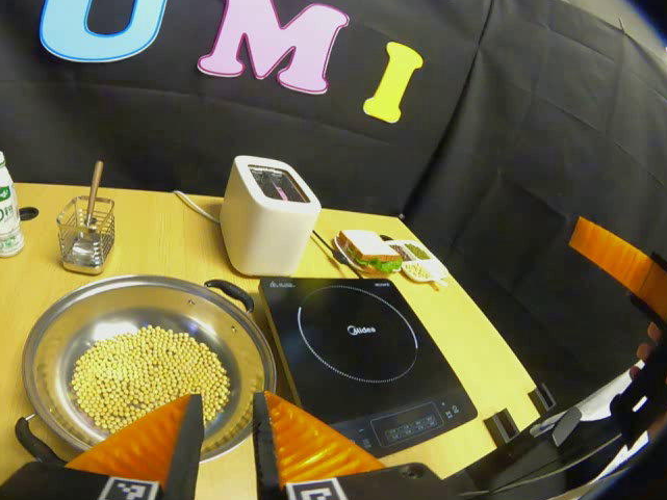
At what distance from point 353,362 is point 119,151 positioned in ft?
2.499

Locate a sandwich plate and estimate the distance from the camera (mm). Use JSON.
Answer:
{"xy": [372, 251], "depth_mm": 684}

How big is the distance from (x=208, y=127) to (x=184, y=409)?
81.6cm

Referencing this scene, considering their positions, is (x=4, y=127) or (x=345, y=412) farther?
(x=4, y=127)

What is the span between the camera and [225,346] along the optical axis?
1.303 ft

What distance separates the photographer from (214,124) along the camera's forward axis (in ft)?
2.502

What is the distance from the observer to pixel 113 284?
348 millimetres

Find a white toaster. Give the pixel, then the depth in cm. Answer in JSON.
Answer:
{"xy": [268, 217], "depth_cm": 50.1}

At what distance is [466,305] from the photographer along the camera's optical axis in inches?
29.22

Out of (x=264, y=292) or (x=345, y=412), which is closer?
(x=345, y=412)

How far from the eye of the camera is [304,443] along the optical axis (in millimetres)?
97

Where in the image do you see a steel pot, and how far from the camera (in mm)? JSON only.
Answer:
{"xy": [148, 311], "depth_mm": 383}

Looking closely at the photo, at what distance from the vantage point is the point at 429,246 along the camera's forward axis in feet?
4.271

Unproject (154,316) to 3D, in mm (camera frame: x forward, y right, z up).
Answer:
(387, -229, -102)

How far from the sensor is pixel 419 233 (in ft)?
4.259

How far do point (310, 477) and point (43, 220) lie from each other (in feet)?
2.267

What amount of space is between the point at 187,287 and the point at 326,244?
35.2 cm

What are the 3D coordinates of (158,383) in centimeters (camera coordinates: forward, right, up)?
(33.1, -19.5, -18.4)

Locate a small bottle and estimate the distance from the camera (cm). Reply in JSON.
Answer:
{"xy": [0, 205], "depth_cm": 31.3}

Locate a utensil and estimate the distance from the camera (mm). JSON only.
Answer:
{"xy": [85, 232], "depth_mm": 388}

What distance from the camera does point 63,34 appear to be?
0.407 meters

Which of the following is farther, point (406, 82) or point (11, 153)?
point (406, 82)

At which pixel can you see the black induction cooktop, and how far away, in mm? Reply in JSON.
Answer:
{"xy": [361, 352], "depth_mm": 433}
